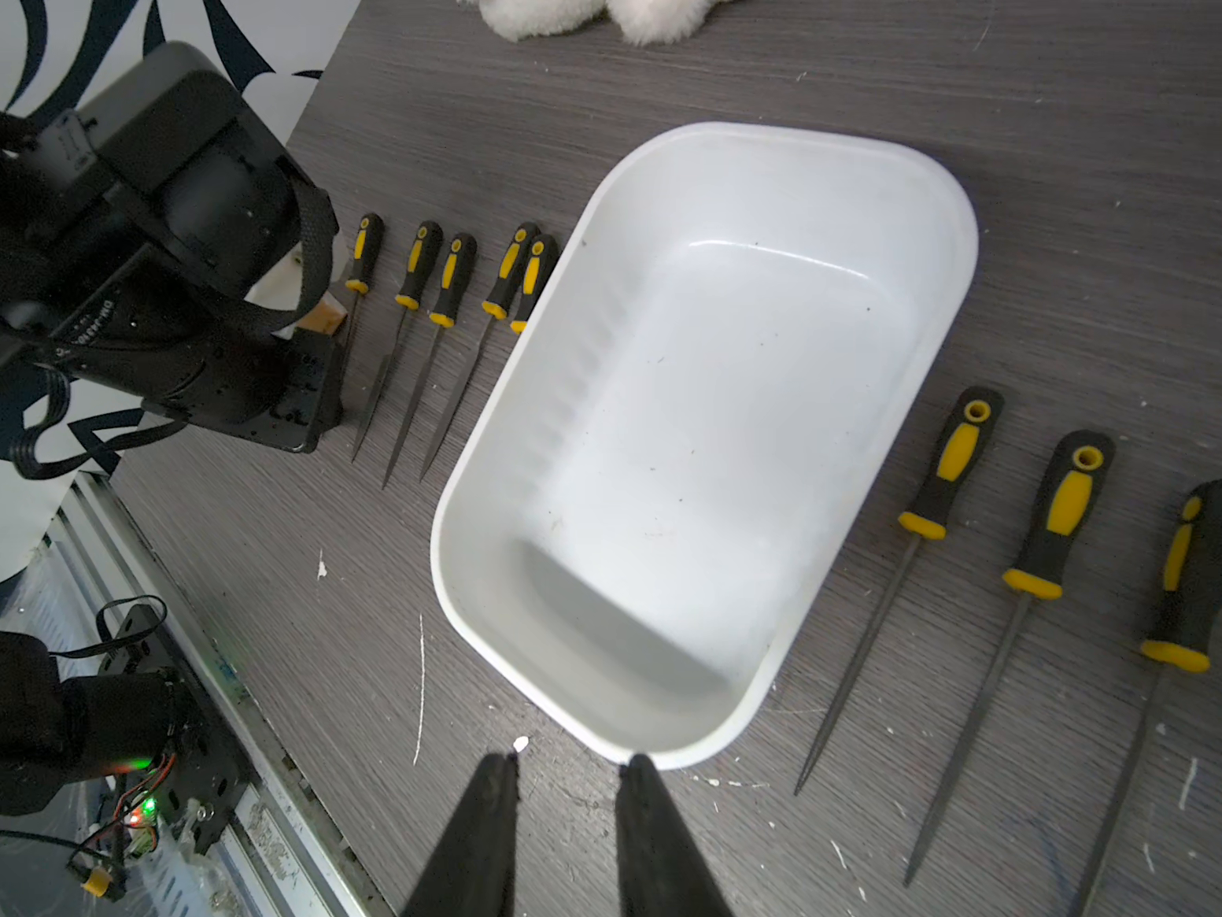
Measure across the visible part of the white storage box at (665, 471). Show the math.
Actual span: about 24.4 cm
Endpoints: (546, 710), (833, 135)
Apparent span = sqrt((833 - 546)^2 + (710 - 135)^2) = 643 px
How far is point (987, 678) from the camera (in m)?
0.203
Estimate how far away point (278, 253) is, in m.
0.221
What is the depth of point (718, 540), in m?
0.256
